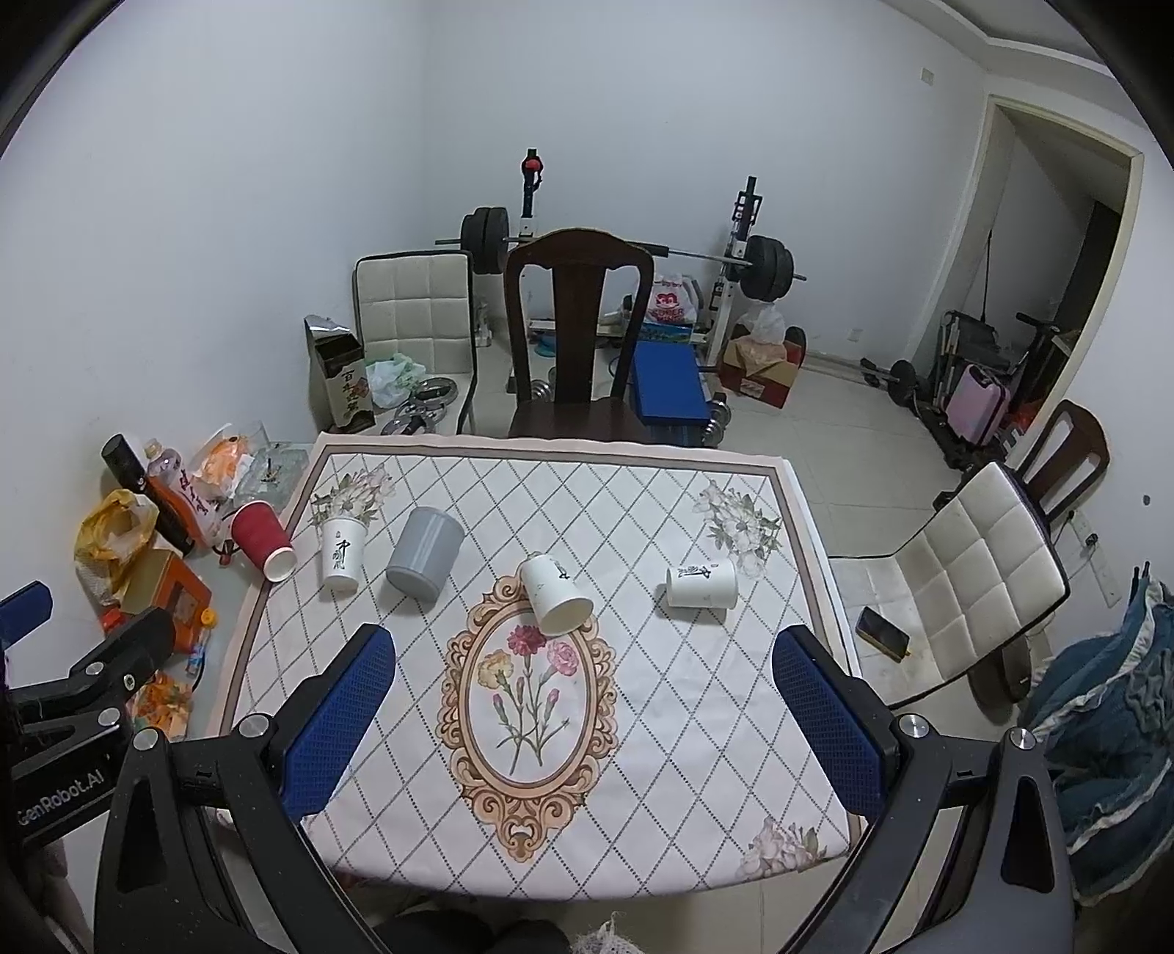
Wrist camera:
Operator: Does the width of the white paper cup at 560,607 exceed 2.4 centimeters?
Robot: yep
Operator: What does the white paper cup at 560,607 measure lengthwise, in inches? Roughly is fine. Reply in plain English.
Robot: The maximum extent of the white paper cup at 560,607 is roughly 4 inches.
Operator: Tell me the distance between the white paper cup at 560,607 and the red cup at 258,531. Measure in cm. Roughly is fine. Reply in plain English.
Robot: The white paper cup at 560,607 and the red cup at 258,531 sit about 46 centimeters from each other.
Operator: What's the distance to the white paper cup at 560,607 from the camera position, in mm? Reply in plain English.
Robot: Seen from the camera, the white paper cup at 560,607 lies at a depth of 526 millimeters.
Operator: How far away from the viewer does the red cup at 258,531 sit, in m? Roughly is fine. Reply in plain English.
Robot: The red cup at 258,531 is at a depth of 0.54 meters.
